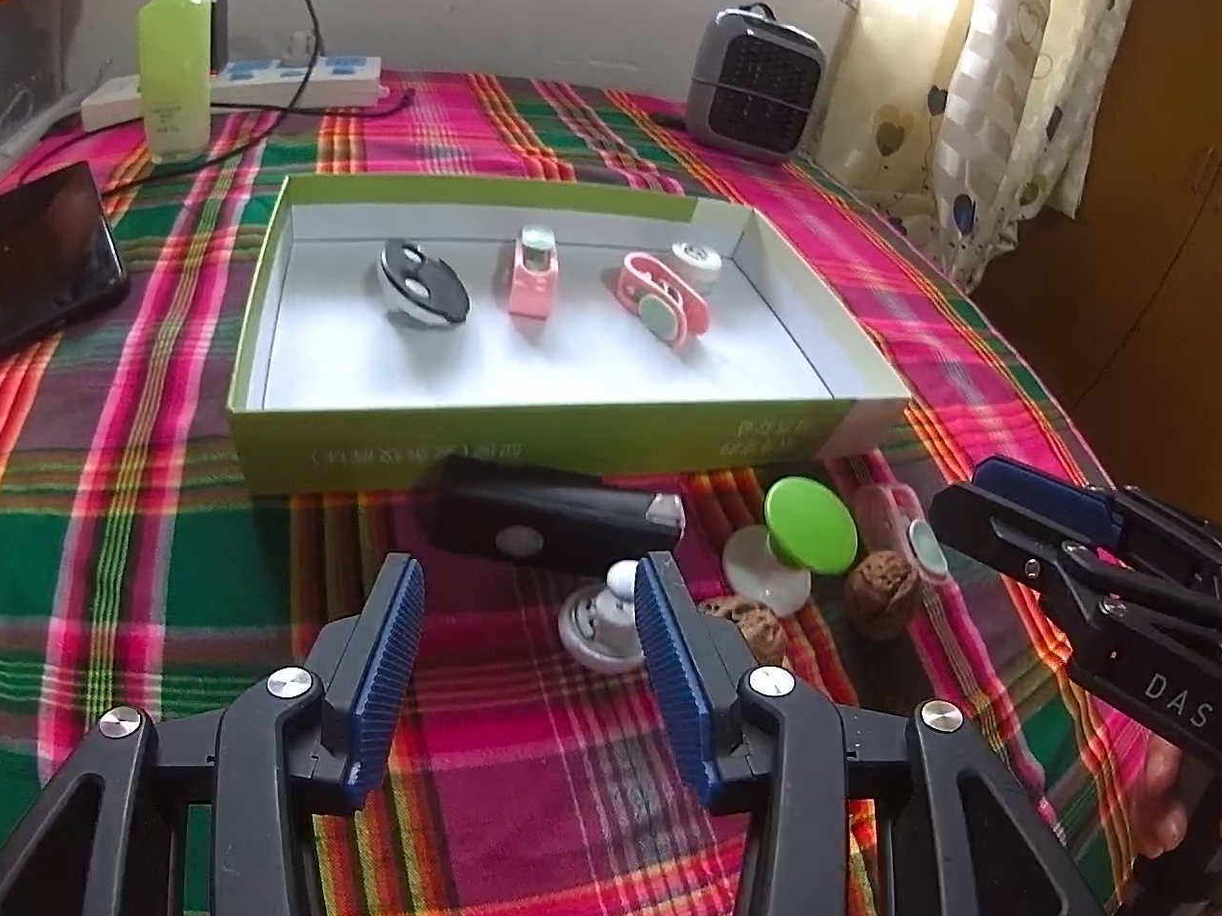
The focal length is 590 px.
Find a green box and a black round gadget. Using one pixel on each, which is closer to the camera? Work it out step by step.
Green box: pixel (684, 409), depth ≈ 17.0 cm
Black round gadget: pixel (423, 283), depth ≈ 21.7 cm
Compare the depths: 17.0 < 21.7
Answer: green box
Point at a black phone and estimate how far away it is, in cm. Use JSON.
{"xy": [56, 270], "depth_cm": 20.3}
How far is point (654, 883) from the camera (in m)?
0.108
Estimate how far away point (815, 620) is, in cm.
16.8
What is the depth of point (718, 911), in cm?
10.3
